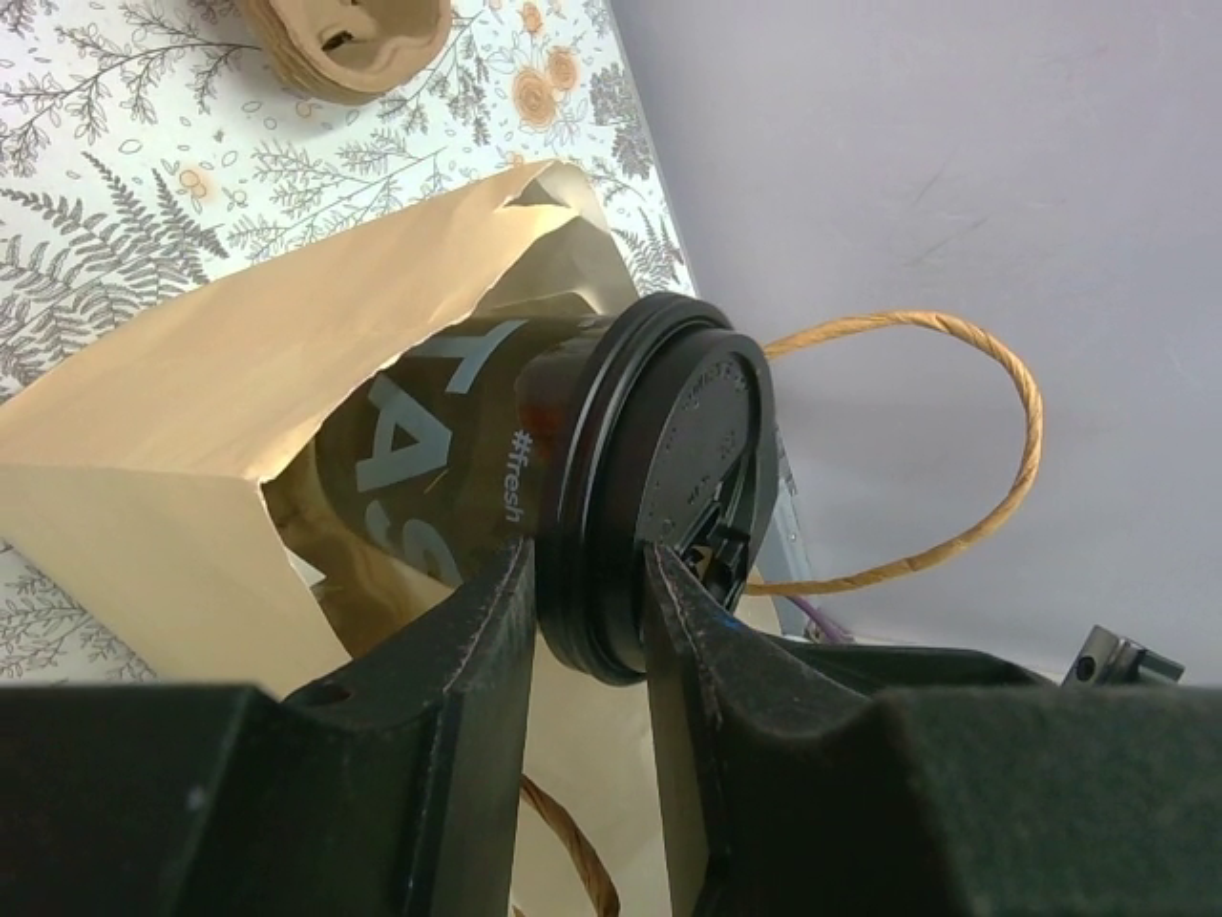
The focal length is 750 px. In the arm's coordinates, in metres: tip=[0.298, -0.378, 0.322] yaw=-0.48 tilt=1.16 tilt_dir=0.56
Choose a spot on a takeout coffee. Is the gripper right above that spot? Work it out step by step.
Takeout coffee: pixel (501, 446)
Spot straight below the gripper: (458, 545)
Gap right in the picture: about -0.006 m (measured parallel to the ground, though from here the point appears right of the landing spot)
Gap up in the picture: about 0.023 m
Picture right, in the arm's axes = (cos(yaw), sin(yaw)) = (cos(-0.48), sin(-0.48)) = (0.887, -0.462)
Picture up, in the arm's axes = (-sin(yaw), cos(yaw)) = (0.462, 0.887)
Move = gap right * picture right + gap up * picture up = -0.006 * (0.887, -0.462) + 0.023 * (0.462, 0.887) = (0.005, 0.023) m
Target = tip + move = (0.298, -0.378) + (0.005, 0.023) = (0.303, -0.355) m
Distance to move = sqrt(0.005^2 + 0.023^2) = 0.024 m
Lined up (within 0.02 m)? 0.024 >= 0.02, so no
